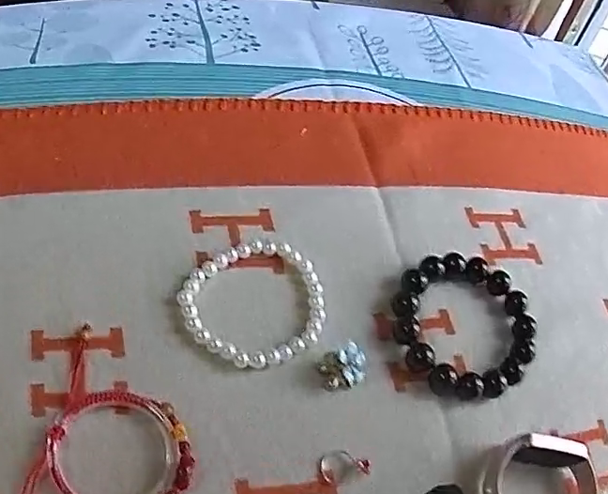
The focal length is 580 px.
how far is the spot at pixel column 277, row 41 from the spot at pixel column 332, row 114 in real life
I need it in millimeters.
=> 91 mm
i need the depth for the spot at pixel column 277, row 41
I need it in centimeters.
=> 43.2 cm
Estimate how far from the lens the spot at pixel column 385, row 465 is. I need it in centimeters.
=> 25.6 cm
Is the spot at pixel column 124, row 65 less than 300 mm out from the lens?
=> no
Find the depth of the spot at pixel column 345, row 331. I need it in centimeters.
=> 29.3 cm
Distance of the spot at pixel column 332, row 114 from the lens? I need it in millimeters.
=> 388 mm
